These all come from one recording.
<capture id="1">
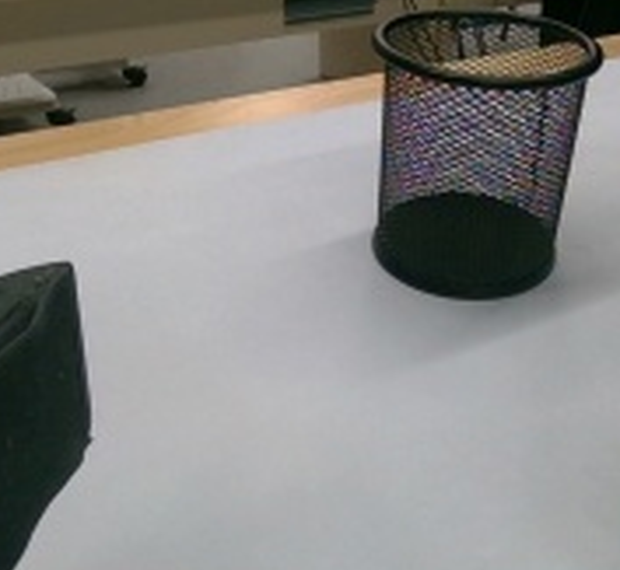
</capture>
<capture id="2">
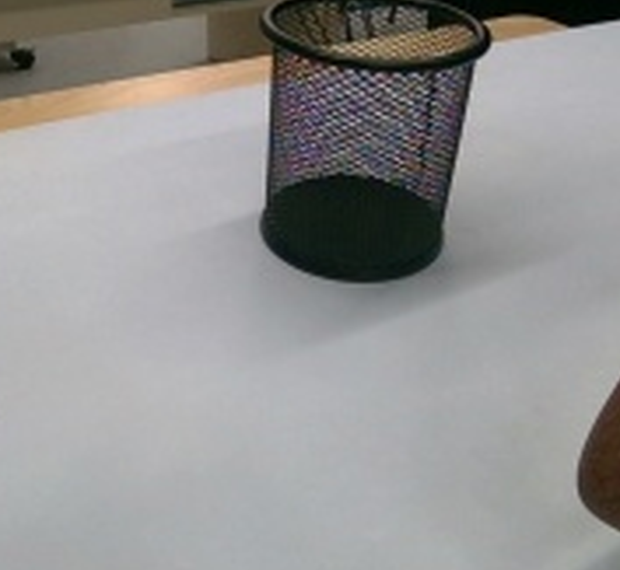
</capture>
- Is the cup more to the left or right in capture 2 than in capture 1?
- Left.
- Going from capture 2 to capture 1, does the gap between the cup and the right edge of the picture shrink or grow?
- Shrink.
